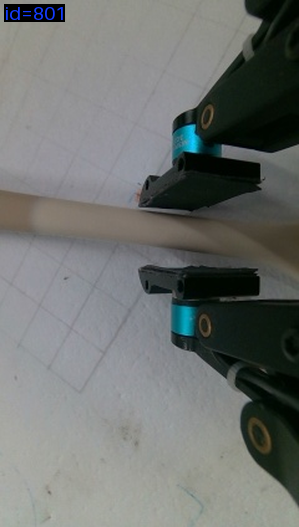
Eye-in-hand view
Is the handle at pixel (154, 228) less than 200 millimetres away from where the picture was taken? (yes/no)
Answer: yes
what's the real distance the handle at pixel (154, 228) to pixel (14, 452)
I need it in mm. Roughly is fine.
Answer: about 138 millimetres
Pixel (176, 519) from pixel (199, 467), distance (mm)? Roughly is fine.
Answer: about 26 millimetres
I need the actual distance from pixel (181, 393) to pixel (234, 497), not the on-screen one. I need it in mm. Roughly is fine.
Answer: about 46 millimetres
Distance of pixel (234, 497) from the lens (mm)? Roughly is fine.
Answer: about 110 millimetres
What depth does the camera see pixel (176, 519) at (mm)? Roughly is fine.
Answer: about 116 millimetres
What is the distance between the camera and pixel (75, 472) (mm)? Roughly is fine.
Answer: about 129 millimetres
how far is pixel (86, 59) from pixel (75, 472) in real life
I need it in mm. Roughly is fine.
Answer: about 195 millimetres
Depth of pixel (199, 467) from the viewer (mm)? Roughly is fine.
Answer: about 113 millimetres
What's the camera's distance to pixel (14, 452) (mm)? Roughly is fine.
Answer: about 138 millimetres
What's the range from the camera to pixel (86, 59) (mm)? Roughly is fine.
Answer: about 123 millimetres
